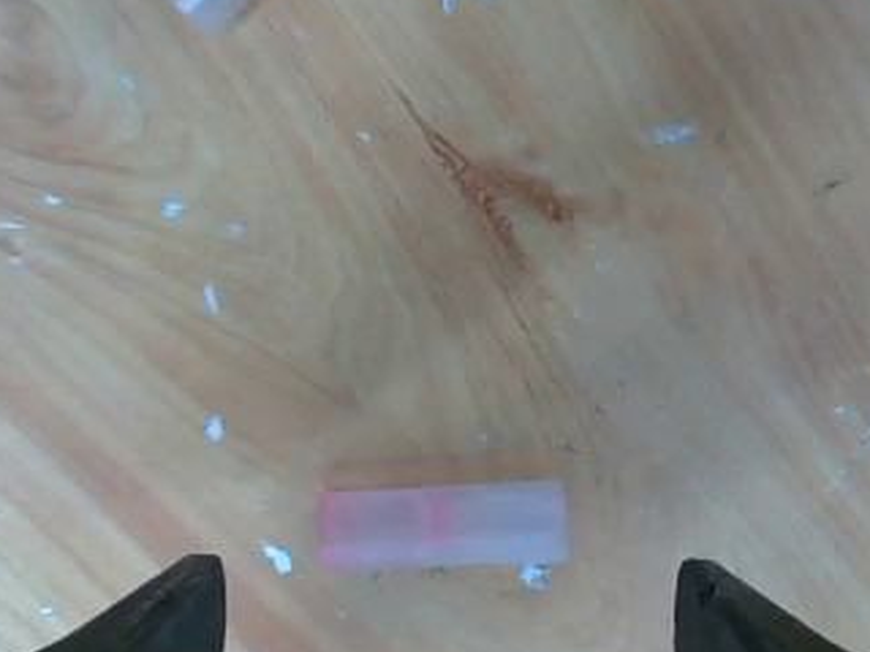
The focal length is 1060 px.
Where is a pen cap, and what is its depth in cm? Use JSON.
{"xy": [441, 525], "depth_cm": 17.4}
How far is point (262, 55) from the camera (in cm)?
13.4
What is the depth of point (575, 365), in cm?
16.0
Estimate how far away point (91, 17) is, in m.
0.130
